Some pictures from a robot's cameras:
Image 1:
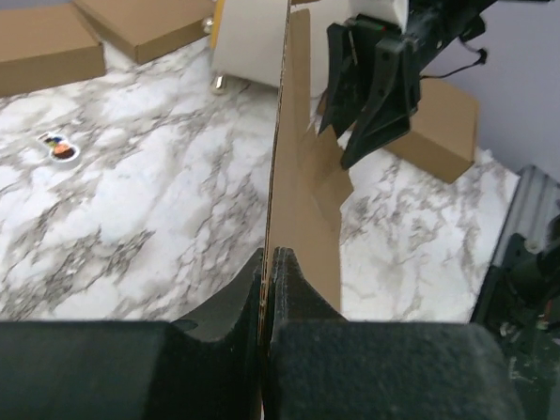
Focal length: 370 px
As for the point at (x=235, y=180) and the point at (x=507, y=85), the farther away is the point at (x=507, y=85).
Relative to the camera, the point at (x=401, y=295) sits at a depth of forty-seven centimetres.
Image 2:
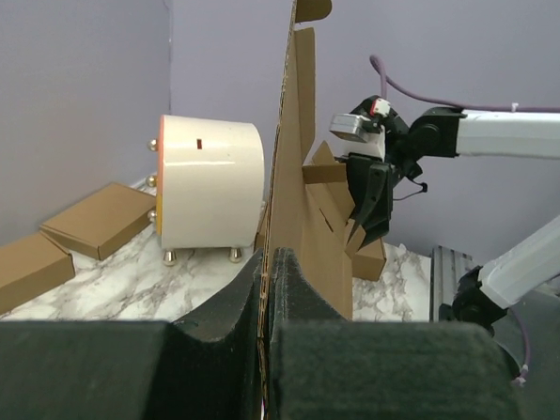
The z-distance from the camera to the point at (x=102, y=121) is seventy-seven centimetres.
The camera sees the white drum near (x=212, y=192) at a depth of sixty centimetres.
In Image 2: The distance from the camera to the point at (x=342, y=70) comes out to seventy-nine centimetres.
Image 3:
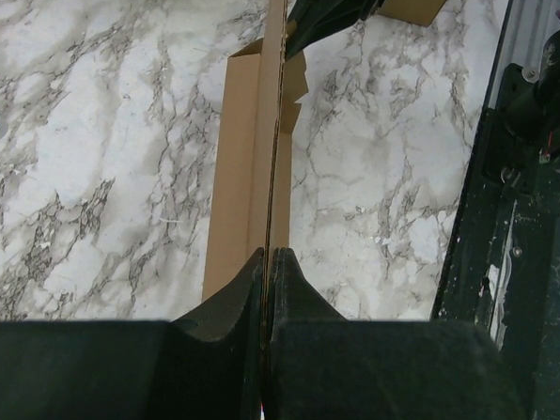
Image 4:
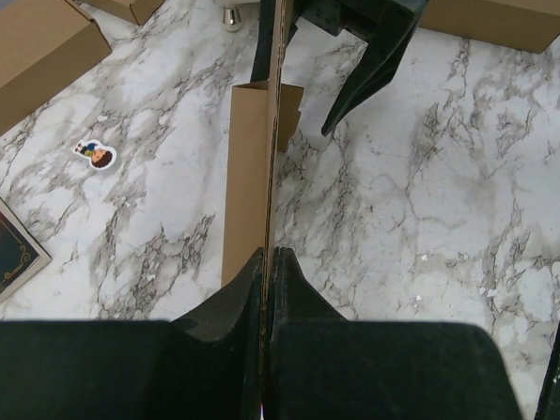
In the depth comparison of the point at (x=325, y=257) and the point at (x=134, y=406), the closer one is the point at (x=134, y=406).
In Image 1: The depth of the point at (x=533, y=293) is fifty centimetres.
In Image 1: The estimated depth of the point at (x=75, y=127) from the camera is forty-seven centimetres.
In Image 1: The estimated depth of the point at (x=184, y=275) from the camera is forty-one centimetres.
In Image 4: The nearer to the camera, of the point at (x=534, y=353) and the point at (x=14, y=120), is the point at (x=534, y=353).
